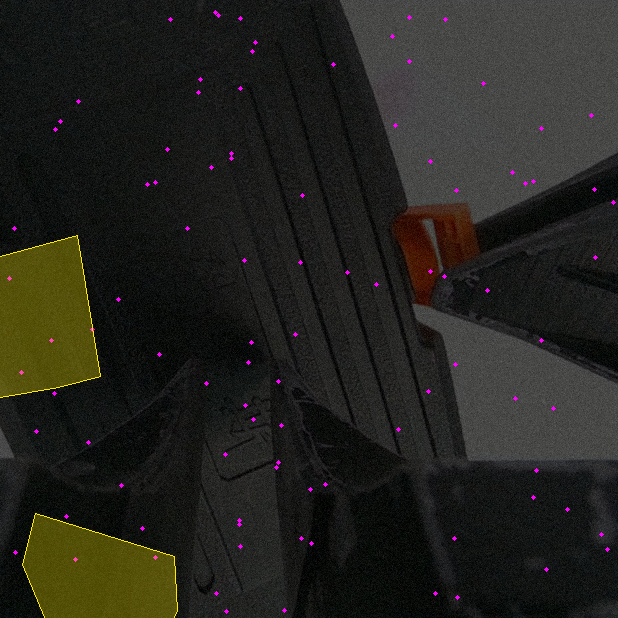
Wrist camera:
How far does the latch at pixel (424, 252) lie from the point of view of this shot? 15.5 cm
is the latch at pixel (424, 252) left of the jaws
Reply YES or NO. NO
